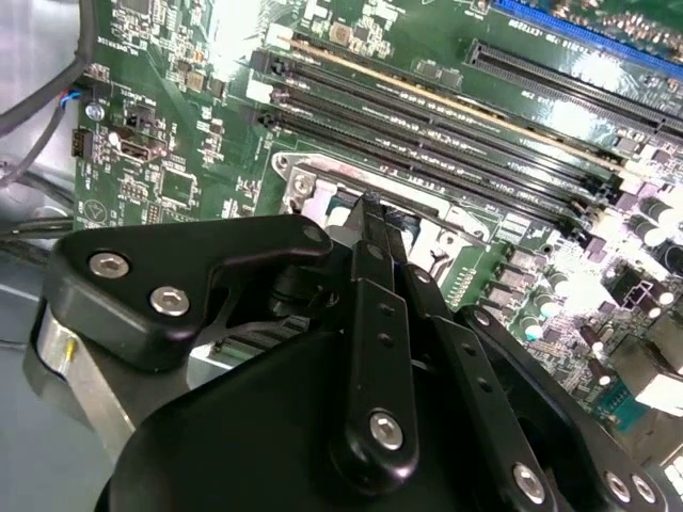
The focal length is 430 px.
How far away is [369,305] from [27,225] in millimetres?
227

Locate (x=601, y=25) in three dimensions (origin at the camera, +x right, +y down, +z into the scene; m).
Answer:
(0.089, -0.078, 0.142)

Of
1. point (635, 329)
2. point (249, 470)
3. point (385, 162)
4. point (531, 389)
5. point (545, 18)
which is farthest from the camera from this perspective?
point (635, 329)

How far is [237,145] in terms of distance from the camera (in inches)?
7.41

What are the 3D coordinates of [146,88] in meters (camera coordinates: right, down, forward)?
(-0.084, -0.072, 0.182)

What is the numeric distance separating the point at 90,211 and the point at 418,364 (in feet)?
0.631

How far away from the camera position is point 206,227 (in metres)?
0.094

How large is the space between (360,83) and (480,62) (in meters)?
0.046

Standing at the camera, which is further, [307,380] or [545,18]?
[545,18]

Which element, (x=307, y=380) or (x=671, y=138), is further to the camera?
(x=671, y=138)

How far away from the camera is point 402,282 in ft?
0.401

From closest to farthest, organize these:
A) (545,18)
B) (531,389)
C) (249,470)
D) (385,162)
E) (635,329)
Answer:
(249,470)
(531,389)
(545,18)
(385,162)
(635,329)

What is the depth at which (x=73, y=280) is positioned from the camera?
66mm

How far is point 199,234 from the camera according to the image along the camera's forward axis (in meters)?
0.090

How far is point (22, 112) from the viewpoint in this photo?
0.152m

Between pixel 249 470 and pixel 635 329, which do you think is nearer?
pixel 249 470

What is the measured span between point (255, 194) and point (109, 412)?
0.142 metres

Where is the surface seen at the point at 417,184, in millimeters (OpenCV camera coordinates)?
(34, -30, 184)

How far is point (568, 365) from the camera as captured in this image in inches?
8.54

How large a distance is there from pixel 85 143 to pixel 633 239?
0.250 metres

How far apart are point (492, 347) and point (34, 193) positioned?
0.816 ft

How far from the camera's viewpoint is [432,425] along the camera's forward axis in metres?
0.077

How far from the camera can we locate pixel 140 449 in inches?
2.09
